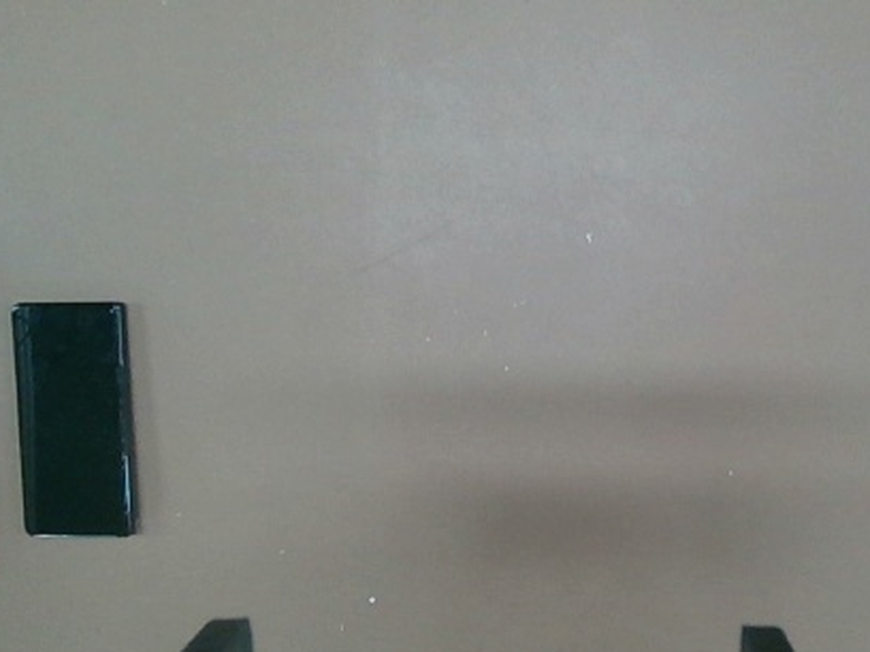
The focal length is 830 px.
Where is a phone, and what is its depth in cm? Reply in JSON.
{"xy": [73, 378], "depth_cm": 54.2}
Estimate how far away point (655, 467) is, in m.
0.55
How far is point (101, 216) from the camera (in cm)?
53.5
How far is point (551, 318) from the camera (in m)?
0.54
